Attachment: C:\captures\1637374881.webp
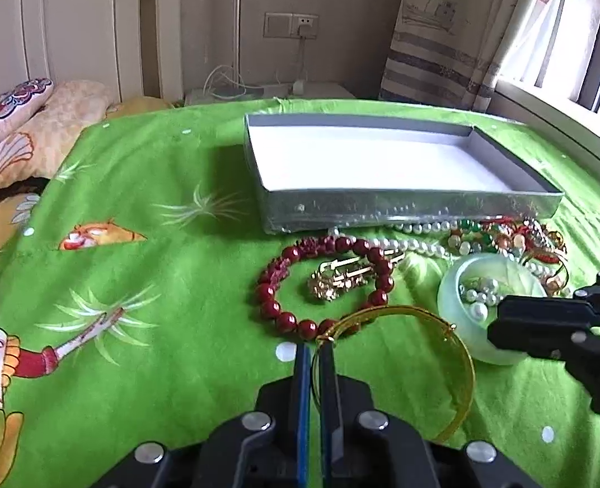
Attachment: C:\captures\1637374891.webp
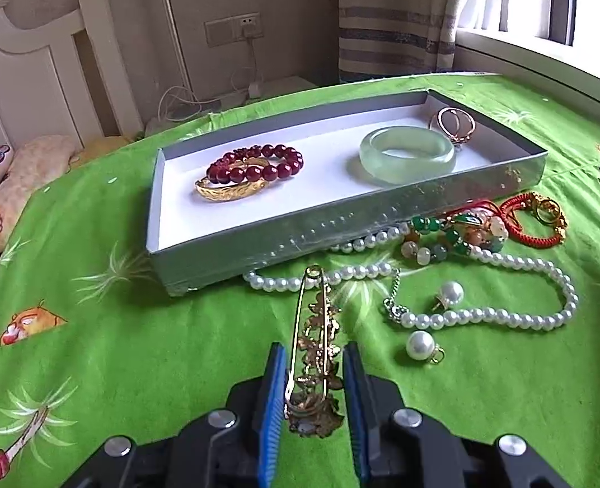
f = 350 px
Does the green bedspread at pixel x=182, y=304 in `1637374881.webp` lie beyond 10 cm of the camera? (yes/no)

Yes.

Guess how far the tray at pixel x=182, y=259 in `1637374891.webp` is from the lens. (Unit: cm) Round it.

Around 17 cm.

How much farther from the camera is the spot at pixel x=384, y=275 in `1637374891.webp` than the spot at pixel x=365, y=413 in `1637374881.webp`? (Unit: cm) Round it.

11 cm.

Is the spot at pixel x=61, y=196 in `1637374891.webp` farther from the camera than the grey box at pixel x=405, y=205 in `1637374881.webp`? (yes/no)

Yes.

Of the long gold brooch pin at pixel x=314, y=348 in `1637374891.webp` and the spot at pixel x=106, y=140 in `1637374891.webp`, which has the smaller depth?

The long gold brooch pin at pixel x=314, y=348 in `1637374891.webp`.

